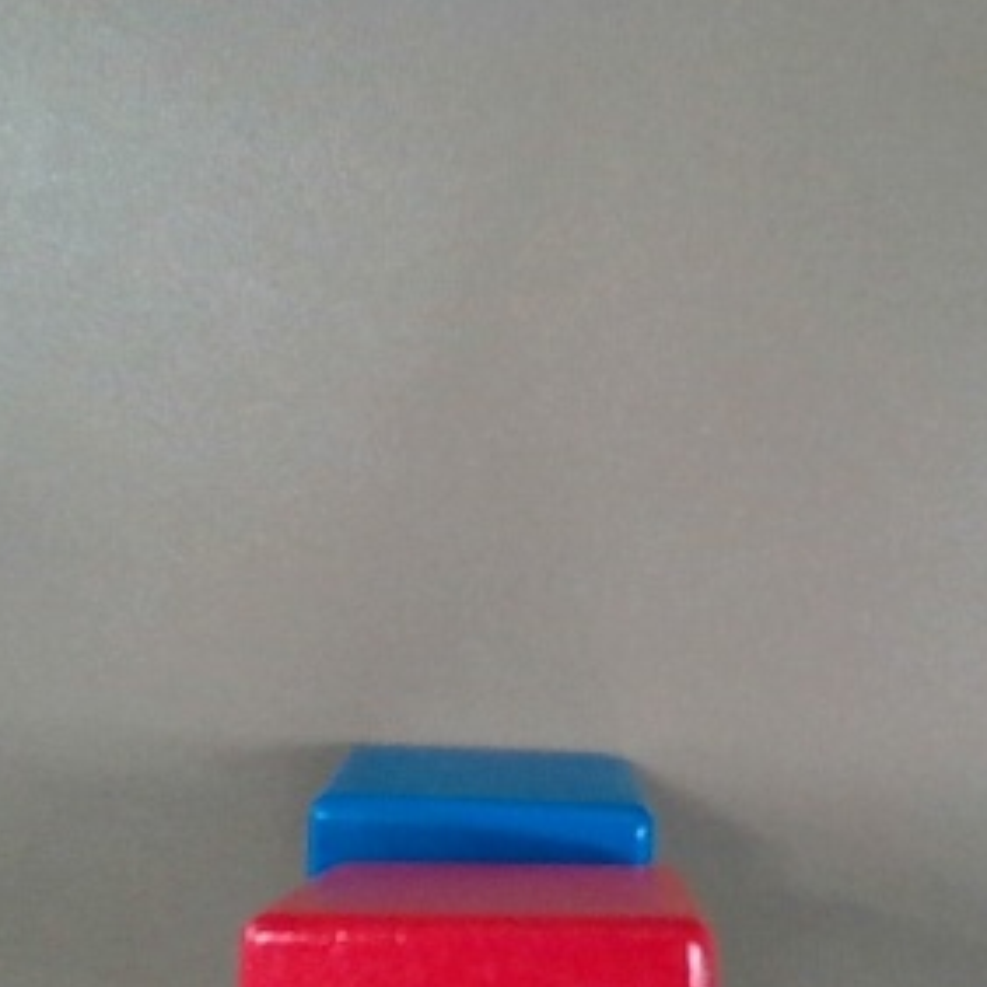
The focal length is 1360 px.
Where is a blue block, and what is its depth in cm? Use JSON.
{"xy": [400, 799], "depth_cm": 19.7}
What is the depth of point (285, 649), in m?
0.238
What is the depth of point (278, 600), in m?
0.237
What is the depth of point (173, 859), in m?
0.240
